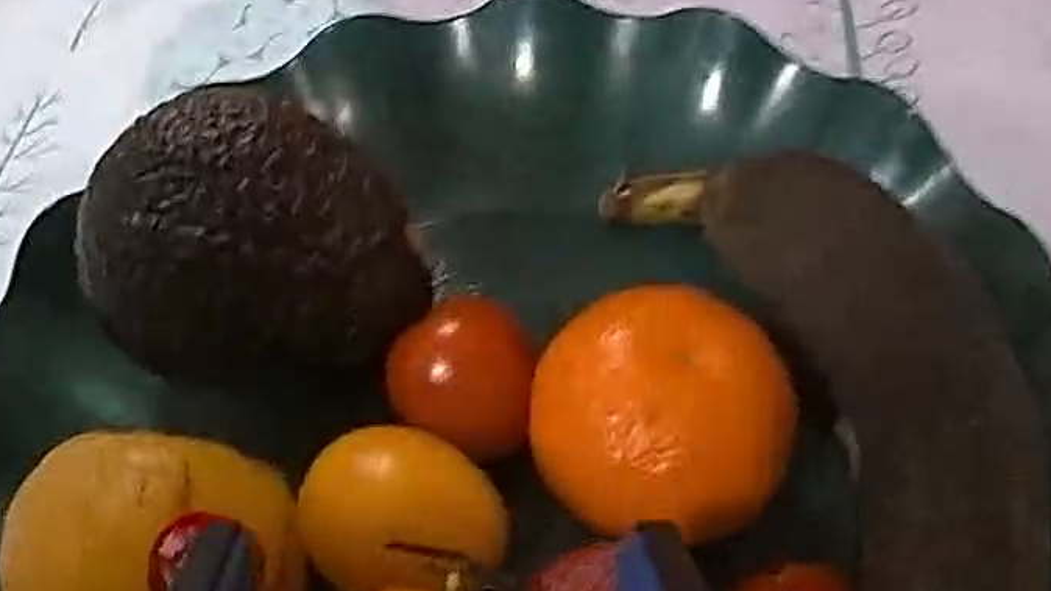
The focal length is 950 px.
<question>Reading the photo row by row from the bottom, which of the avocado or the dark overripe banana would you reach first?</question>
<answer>the dark overripe banana</answer>
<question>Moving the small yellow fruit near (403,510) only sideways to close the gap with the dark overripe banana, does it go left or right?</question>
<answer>right</answer>
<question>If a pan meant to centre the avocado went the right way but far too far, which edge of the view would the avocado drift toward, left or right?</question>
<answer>right</answer>
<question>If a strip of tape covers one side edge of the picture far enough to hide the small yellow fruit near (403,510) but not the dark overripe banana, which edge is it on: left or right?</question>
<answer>left</answer>
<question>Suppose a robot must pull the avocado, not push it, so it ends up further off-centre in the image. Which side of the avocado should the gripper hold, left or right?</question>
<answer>left</answer>
